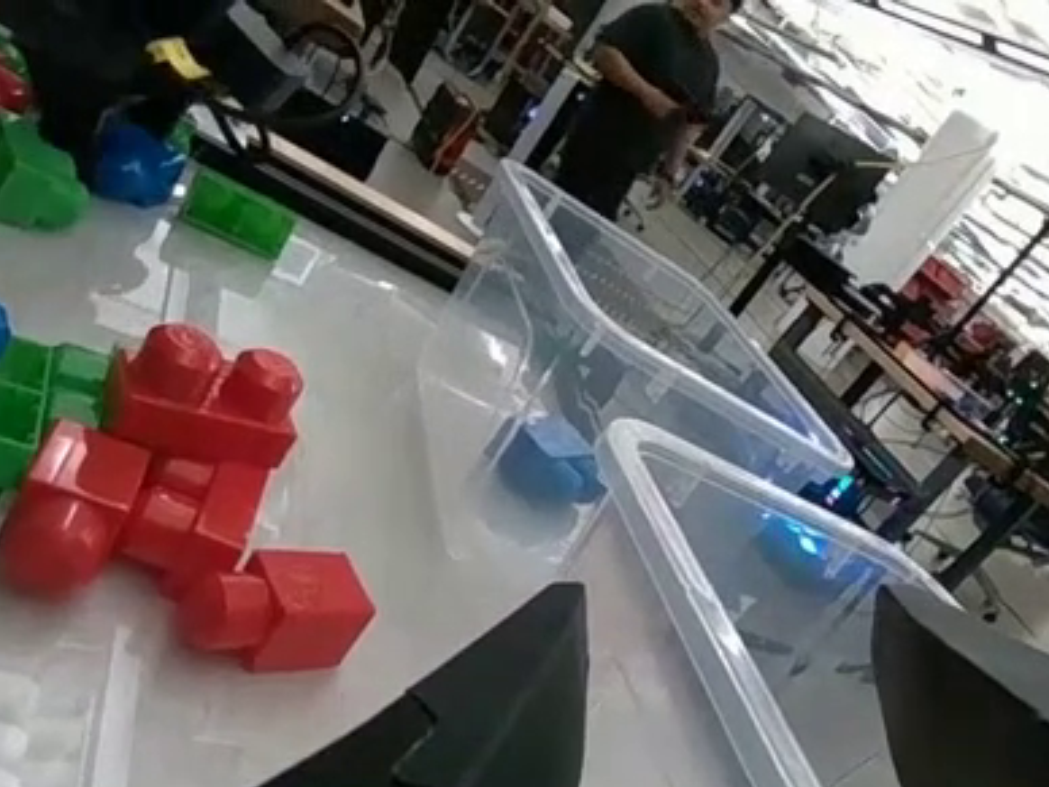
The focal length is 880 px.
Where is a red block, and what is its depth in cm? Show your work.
Position in the image: (201, 407)
Edge pixels: (186, 457), (219, 351)
Apparent size = √((219 − 186)² + (457 − 351)²) = 111 px
Physical size ≈ 4.2 cm
Distance from the camera = focal length × physical size ÷ apparent size = 880 × 4.2 ÷ 111 = 33.3 cm
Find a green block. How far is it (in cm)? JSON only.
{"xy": [225, 206], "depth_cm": 56.3}
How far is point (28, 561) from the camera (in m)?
0.270
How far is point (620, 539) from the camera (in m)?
0.257
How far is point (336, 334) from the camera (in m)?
0.565
